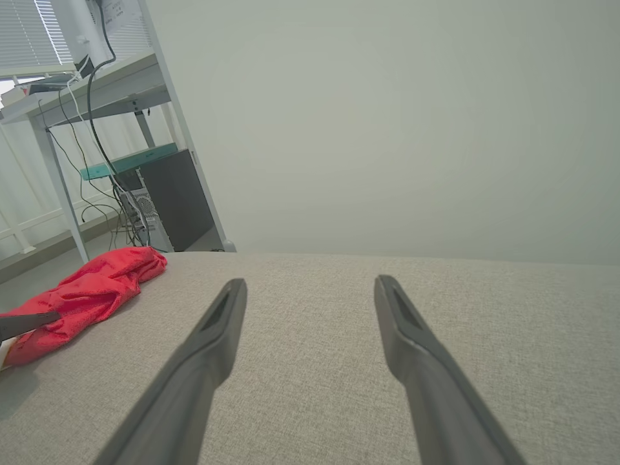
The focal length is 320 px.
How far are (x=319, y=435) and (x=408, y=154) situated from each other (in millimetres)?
541

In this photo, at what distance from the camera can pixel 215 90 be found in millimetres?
751

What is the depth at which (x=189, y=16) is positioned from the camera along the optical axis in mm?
702

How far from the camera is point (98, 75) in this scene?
0.937m

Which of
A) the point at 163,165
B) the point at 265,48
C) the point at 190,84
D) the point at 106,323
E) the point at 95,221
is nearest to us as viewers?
the point at 106,323

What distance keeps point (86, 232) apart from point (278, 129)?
224.5 centimetres

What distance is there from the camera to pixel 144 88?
3.134ft

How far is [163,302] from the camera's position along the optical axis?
15.11 inches

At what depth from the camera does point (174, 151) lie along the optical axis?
174.1 centimetres

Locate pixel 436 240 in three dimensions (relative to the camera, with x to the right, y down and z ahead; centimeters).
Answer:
(25.9, 1.9, 65.9)

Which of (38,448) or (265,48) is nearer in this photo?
(38,448)

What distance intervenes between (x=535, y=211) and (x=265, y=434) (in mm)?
579

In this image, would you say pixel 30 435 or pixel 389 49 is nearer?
pixel 30 435

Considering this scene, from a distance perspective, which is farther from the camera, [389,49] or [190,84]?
[190,84]

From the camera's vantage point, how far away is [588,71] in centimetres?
45.8

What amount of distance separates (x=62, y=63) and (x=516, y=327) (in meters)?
3.119

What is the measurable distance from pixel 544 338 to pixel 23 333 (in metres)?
0.467

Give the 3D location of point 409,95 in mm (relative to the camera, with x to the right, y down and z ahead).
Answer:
(173, -236, 577)

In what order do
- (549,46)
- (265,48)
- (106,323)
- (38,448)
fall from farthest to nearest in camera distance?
(265,48)
(549,46)
(106,323)
(38,448)

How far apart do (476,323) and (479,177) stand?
404 mm

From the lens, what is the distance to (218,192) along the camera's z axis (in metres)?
0.885

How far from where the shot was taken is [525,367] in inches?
7.87

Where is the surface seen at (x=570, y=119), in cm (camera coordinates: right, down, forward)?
(39.1, -17.0, 48.7)
